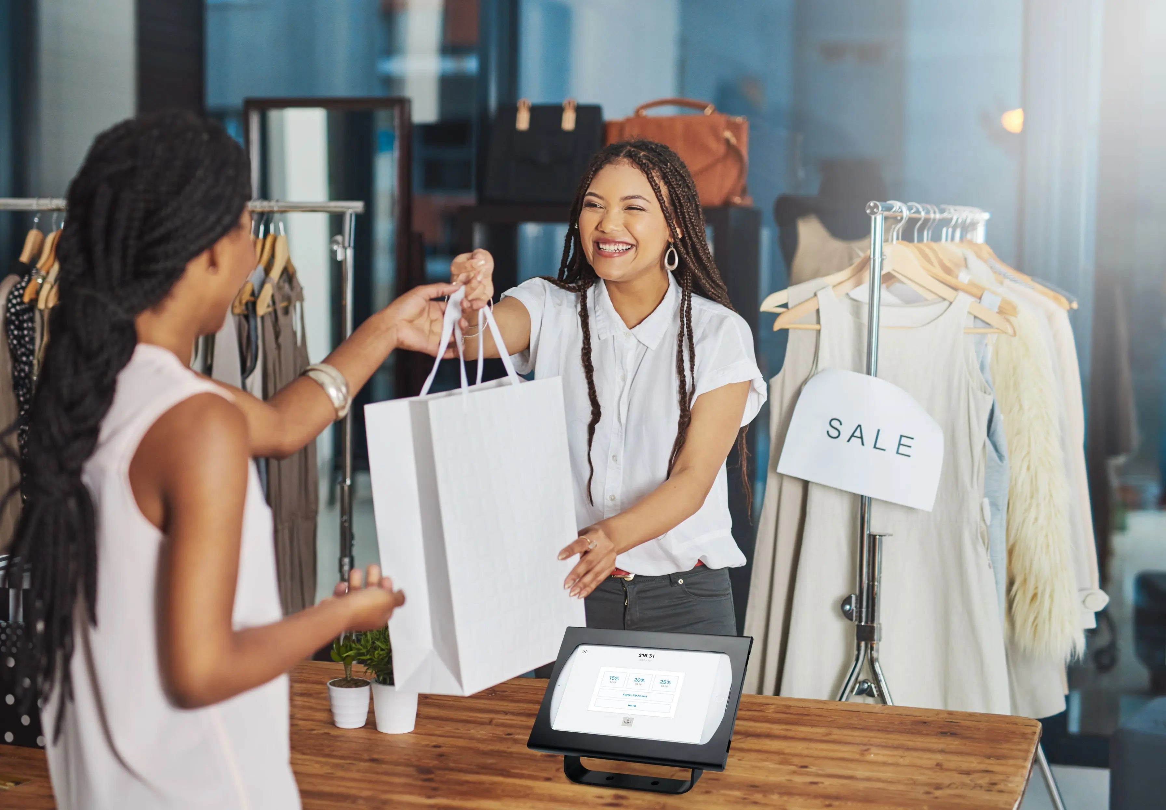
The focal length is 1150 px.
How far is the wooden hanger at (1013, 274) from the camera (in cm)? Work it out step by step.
Edges: (962, 241), (1075, 309)
True size ≈ 33.7 cm
Size in the image = √((1075 - 962)² + (309 - 241)²) = 132 px
Depth = focal length × true size / size in the image = 1150 × 33.7 / 132 = 293.6 cm
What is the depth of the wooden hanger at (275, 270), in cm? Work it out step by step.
Edges: (286, 236), (261, 316)
True size ≈ 23.7 cm
Size in the image = √((286 - 261)² + (316 - 236)²) = 84 px
Depth = focal length × true size / size in the image = 1150 × 23.7 / 84 = 324.5 cm
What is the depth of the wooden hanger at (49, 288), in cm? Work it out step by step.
Edges: (55, 260), (47, 311)
True size ≈ 14.2 cm
Size in the image = √((55 - 47)² + (311 - 260)²) = 52 px
Depth = focal length × true size / size in the image = 1150 × 14.2 / 52 = 314.0 cm
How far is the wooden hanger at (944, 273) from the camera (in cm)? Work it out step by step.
Edges: (899, 241), (1015, 314)
True size ≈ 32.9 cm
Size in the image = √((1015 - 899)² + (314 - 241)²) = 137 px
Depth = focal length × true size / size in the image = 1150 × 32.9 / 137 = 276.2 cm
